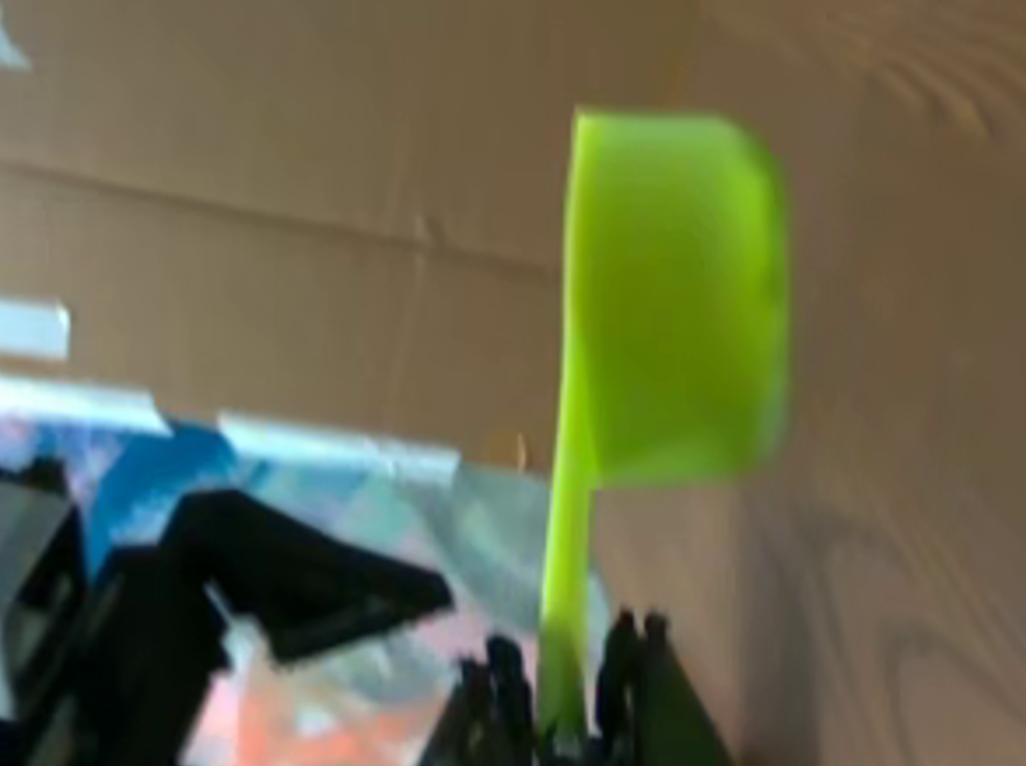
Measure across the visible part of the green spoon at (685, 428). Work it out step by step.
Physical span: about 2.1 cm
Opposite edges: (560, 420), (773, 434)
Apparent span = sqrt((773 - 560)^2 + (434 - 420)^2) = 213 px
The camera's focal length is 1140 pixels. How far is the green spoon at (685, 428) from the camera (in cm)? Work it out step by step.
Depth = focal length * physical span / apparent span = 1140 * 2.1 / 213 = 11.2 cm
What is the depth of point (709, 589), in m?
0.71
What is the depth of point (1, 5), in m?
0.92
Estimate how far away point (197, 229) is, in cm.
101.1
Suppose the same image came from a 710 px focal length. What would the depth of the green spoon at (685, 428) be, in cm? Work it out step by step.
Depth = focal length * physical span / apparent span = 710 * 2.1 / 213 = 7.0 cm
